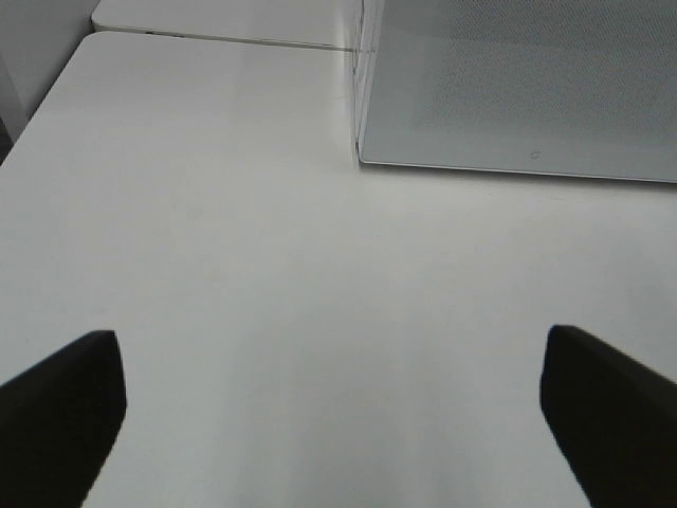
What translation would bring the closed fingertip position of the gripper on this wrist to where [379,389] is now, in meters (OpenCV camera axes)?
(0.031, 0.083, 0.257)

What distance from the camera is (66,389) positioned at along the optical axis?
96 mm

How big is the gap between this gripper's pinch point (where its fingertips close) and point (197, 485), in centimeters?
25.8

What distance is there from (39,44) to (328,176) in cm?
35.2

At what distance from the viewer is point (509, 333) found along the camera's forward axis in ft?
1.362

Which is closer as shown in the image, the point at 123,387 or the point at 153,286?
the point at 123,387

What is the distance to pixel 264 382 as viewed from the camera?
376mm

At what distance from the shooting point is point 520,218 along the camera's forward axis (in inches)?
19.67

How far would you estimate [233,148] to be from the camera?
1.783ft

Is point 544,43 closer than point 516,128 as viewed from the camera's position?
Yes

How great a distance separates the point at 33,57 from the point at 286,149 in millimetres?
291

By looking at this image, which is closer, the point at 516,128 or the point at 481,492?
the point at 481,492

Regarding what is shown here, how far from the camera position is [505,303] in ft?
1.426

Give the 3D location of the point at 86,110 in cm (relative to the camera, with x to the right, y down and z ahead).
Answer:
(-27.1, -13.0, 56.9)

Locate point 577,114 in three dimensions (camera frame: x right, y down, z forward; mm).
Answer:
(215, -104, 471)

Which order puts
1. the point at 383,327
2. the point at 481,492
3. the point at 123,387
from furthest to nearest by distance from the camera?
the point at 383,327, the point at 481,492, the point at 123,387

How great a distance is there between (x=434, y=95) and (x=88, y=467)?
1.335 ft

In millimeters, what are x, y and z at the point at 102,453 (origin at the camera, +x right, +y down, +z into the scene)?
(-49, 46, 110)

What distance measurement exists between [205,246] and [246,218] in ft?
0.154

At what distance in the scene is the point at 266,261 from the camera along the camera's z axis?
44.8cm

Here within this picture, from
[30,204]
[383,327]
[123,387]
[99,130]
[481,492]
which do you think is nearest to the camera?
[123,387]

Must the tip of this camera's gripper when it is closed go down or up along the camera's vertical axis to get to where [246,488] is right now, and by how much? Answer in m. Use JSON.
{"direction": "down", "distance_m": 0.129}

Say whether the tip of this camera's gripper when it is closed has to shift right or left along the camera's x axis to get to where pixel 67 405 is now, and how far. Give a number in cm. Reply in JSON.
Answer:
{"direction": "left", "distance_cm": 4.9}

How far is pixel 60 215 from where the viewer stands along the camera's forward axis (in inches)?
18.39

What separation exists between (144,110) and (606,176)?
0.489 meters

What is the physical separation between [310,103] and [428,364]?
340 mm

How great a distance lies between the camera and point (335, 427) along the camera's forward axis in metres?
0.358
